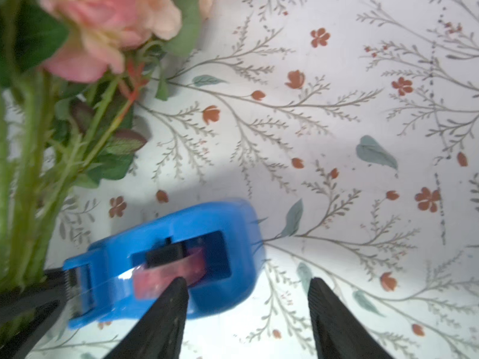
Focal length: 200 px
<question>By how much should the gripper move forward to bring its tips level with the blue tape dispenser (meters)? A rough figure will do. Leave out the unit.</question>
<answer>0.02</answer>
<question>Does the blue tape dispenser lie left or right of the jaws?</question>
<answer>left</answer>
